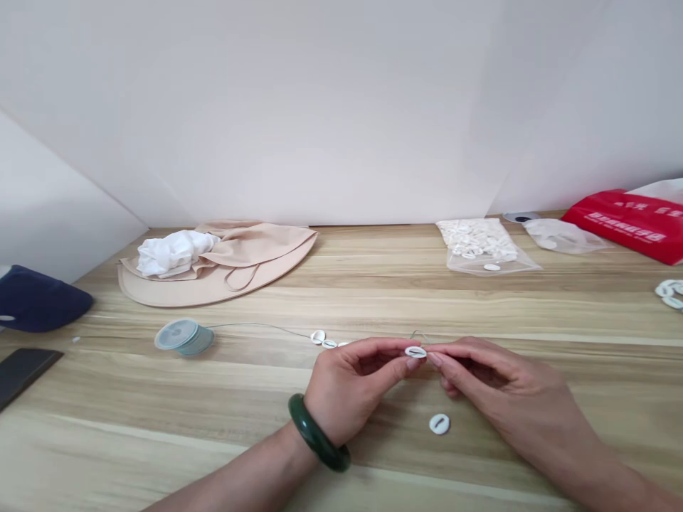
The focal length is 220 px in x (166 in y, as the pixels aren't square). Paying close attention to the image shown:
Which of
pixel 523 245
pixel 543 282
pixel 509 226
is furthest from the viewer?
pixel 509 226

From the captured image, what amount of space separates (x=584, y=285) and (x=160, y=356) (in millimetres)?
569

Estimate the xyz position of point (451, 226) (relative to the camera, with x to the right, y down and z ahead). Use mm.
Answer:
(195, -70, 403)

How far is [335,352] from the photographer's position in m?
0.20

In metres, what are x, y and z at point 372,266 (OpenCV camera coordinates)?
(0.050, 0.023, 0.372)

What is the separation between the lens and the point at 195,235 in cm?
43.0

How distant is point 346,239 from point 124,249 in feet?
1.72

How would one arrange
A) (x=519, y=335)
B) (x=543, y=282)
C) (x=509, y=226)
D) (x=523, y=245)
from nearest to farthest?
(x=519, y=335)
(x=543, y=282)
(x=523, y=245)
(x=509, y=226)

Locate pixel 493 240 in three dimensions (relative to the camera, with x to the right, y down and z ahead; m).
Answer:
(0.244, -0.033, 0.366)

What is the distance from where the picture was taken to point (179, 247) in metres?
0.39

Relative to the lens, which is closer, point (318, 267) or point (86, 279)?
point (318, 267)

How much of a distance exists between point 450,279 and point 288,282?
0.25 metres

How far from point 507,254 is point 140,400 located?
53.4cm

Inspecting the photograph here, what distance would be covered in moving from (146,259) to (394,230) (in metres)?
0.48

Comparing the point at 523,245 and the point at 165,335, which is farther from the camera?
the point at 523,245

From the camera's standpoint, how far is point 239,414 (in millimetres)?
216

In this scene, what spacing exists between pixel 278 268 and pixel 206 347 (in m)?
0.18

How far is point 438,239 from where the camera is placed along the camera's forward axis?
0.41m

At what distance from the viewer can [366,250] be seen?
15.92 inches

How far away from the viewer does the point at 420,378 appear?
23.3cm

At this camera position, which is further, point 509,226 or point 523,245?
point 509,226

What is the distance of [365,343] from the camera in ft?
0.68

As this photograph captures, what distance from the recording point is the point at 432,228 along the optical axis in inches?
17.22
